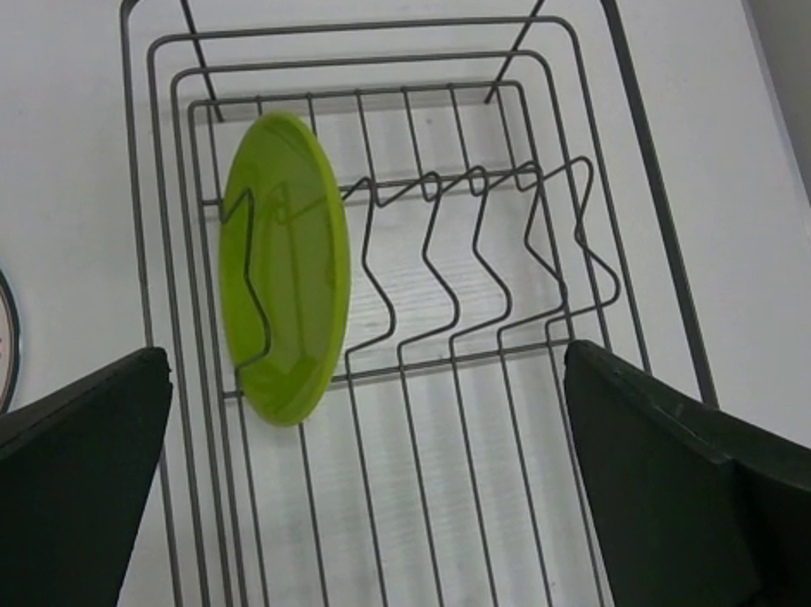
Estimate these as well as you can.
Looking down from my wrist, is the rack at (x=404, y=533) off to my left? no
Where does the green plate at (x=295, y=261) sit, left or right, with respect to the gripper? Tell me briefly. Left for the green plate at (x=295, y=261).
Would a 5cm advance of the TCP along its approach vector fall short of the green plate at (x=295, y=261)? yes
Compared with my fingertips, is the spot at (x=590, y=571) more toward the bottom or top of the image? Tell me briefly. The spot at (x=590, y=571) is nearer the bottom of the image than the fingertips.
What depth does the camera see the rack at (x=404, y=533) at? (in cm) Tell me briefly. The rack at (x=404, y=533) sits about 38.6cm away.
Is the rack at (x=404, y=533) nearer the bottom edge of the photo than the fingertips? Yes.
